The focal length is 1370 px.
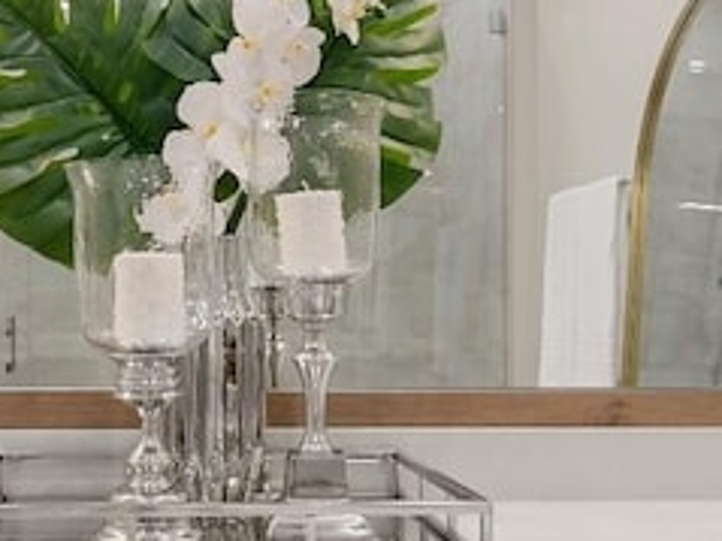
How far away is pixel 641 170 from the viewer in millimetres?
1840

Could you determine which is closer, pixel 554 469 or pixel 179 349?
pixel 179 349

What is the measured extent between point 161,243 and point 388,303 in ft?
1.45

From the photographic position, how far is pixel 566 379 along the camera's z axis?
1799 mm

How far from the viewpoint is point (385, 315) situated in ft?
5.75

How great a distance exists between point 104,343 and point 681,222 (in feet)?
2.70

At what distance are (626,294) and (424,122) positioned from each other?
345 mm

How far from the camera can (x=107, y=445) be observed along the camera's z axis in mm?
1673

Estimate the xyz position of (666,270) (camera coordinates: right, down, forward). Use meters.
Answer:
(0.39, 0.00, 1.83)

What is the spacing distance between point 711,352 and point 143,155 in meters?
0.79

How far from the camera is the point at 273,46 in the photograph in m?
1.40

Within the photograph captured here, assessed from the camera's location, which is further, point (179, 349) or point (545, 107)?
point (545, 107)

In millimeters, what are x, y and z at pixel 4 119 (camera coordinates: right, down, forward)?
(-423, -180, 1592)

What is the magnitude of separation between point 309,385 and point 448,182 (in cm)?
38

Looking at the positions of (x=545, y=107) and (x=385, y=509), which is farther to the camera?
(x=545, y=107)

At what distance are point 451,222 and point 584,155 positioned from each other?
0.19 metres

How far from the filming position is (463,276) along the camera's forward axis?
5.80 feet

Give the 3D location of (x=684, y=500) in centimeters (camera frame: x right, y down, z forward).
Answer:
(40, 29, 178)

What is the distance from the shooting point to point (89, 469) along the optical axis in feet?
5.42

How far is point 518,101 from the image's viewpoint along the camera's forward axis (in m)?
1.79

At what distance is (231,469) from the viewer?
1.49 metres
